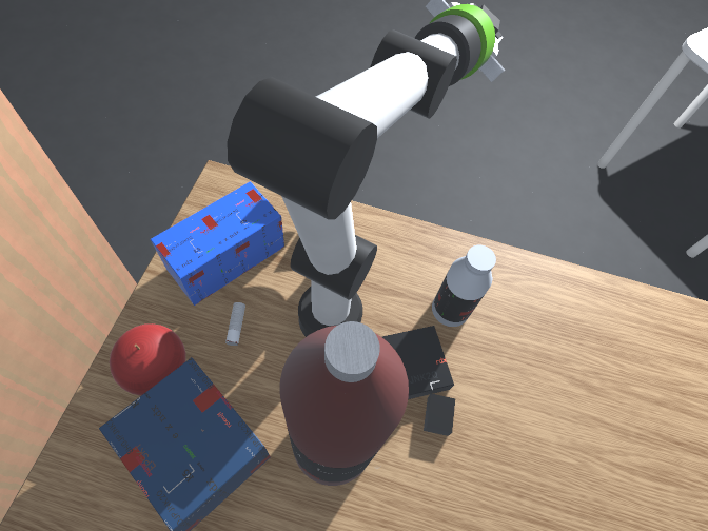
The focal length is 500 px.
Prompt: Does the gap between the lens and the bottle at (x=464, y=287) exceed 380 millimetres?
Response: Yes.

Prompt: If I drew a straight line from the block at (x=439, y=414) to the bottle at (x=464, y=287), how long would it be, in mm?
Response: About 143 millimetres apart.

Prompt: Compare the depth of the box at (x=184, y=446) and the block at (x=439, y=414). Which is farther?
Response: Probably the block.

